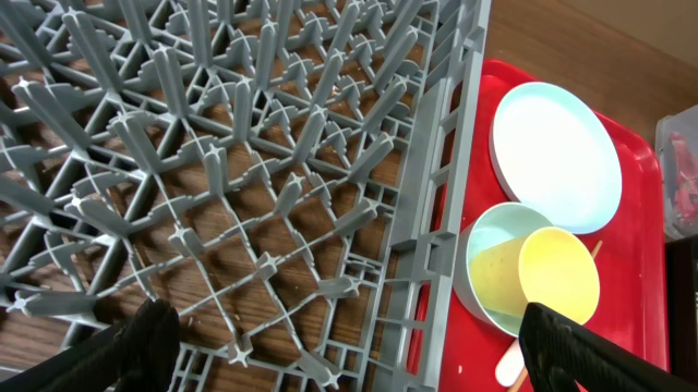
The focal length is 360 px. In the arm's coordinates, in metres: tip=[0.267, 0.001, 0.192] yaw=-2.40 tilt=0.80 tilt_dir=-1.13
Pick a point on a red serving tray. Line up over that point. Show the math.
Red serving tray: at (628, 320)
Where the gripper would land: (273, 311)
Offset right in the image ≈ 0.392 m
Offset up in the image ≈ -0.009 m
Image right, in the arm's axes = (cos(yaw), sin(yaw)) = (cos(-2.40), sin(-2.40)) = (-0.737, -0.675)
Image up, in the arm's axes = (-sin(yaw), cos(yaw)) = (0.675, -0.737)
Move = offset right * image right + offset up * image up = 0.392 * (-0.737, -0.675) + (-0.009) * (0.675, -0.737) = (-0.295, -0.258) m
Goal = tip + move = (0.267, 0.001) + (-0.295, -0.258) = (-0.028, -0.257) m
Distance to move = sqrt((-0.295)^2 + (-0.258)^2) = 0.392 m
Already lined up (within 0.02 m)? 0.392 >= 0.02, so no
